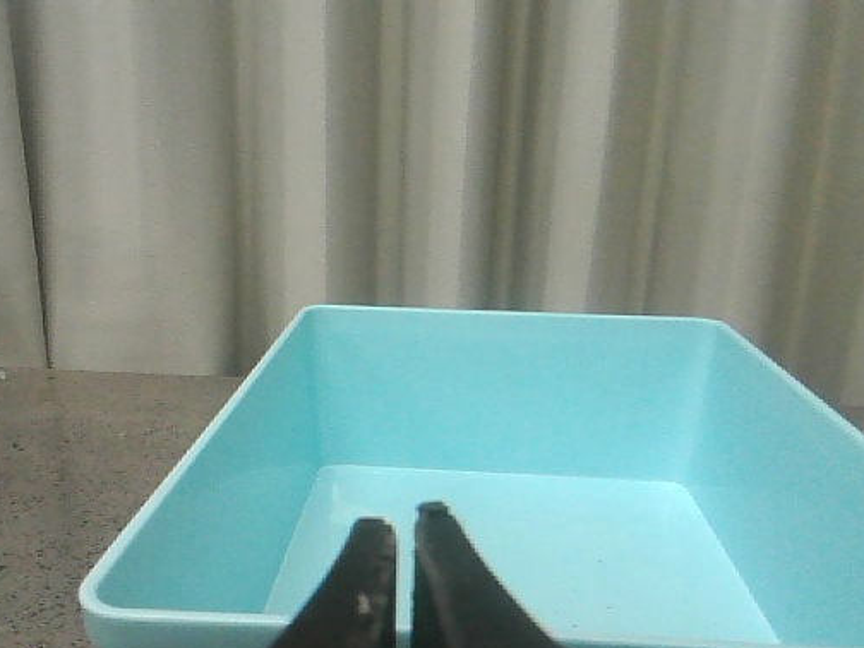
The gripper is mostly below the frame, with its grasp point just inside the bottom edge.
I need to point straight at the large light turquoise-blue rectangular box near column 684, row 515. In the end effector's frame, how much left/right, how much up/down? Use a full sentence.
The gripper should go 15.5 centimeters to the right and 15.5 centimeters down.
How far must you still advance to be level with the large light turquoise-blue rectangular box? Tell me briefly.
Estimated 29.8 centimeters.
